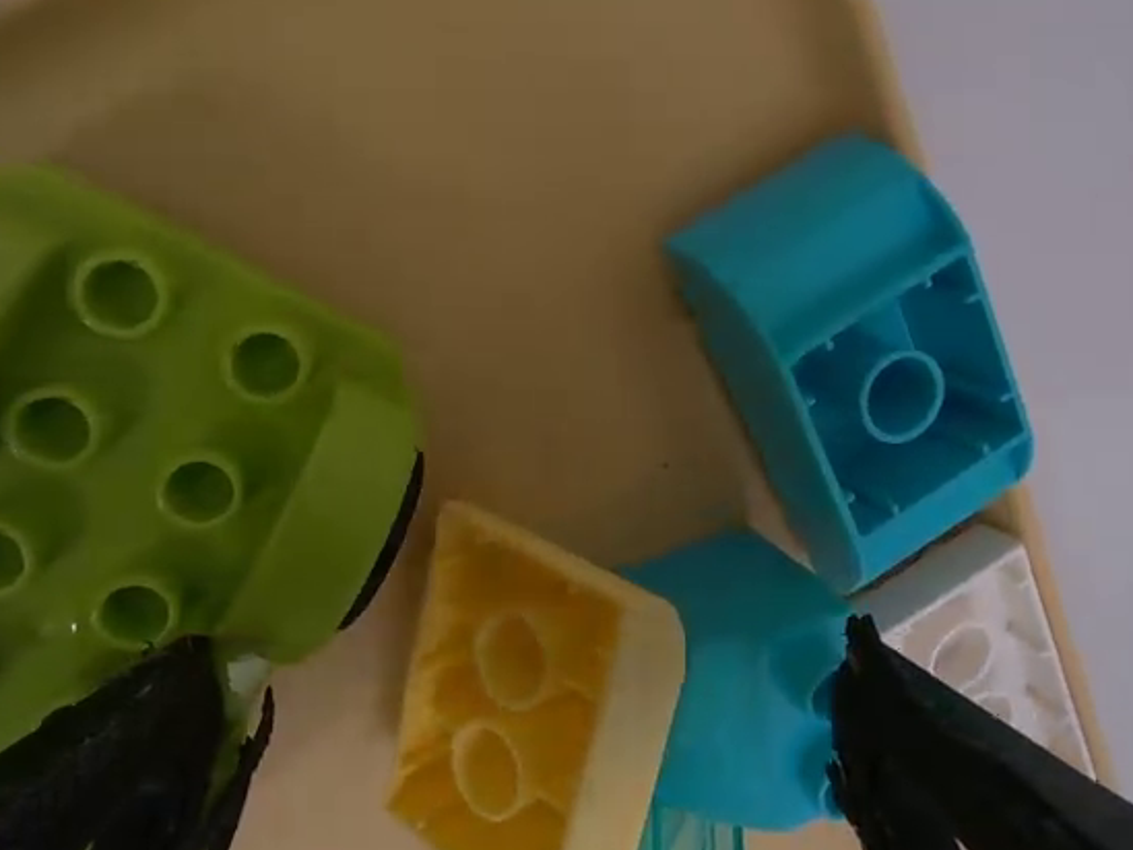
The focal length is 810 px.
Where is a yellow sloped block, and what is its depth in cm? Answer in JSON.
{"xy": [533, 683], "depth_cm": 10.6}
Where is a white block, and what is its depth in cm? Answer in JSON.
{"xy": [987, 644], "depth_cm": 13.9}
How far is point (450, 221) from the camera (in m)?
0.11
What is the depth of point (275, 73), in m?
0.10
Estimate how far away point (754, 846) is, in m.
0.15
